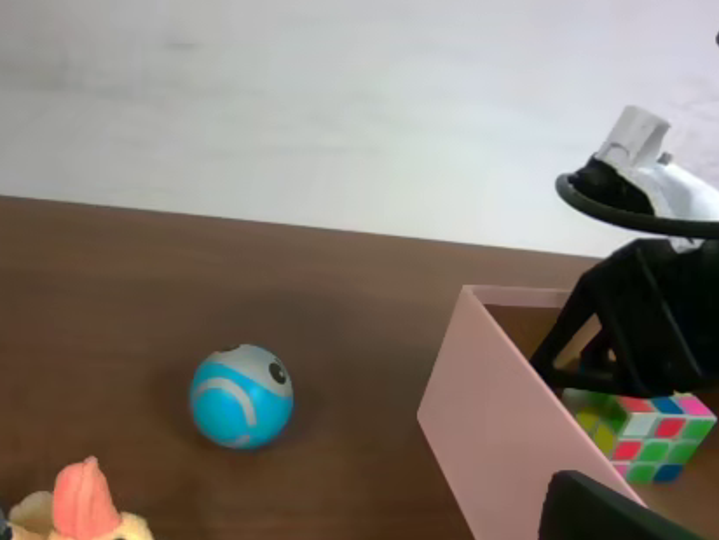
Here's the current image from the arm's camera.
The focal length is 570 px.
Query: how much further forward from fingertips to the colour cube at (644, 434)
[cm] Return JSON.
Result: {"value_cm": 18.4}
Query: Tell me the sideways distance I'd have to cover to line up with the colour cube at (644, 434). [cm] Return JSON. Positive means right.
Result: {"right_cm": 20.7}
